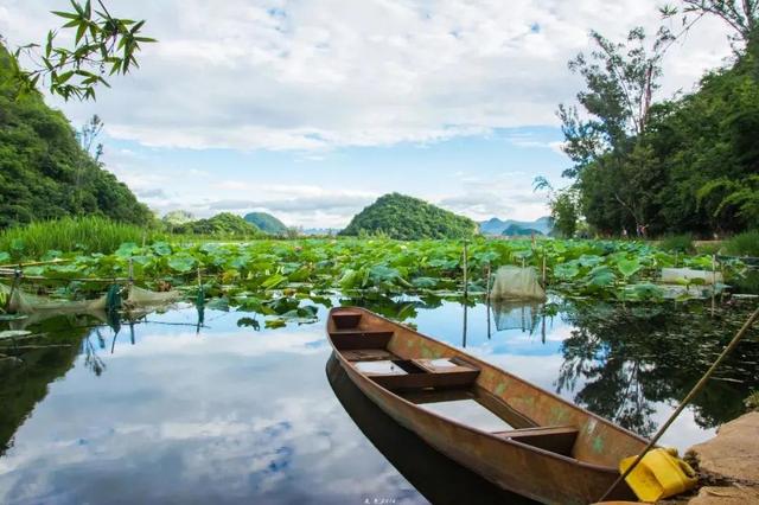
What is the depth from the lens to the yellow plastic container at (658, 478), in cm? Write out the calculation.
Edge pixels: (627, 485), (689, 465)
Physical span parallel to the image plane ≈ 22.2 cm
Span in the image = √((689 - 627)² + (485 - 465)²) = 65 px
Focal length ≈ 570 px
Depth = focal length × physical span / span in the image = 570 × 22.2 / 65 = 194.7 cm
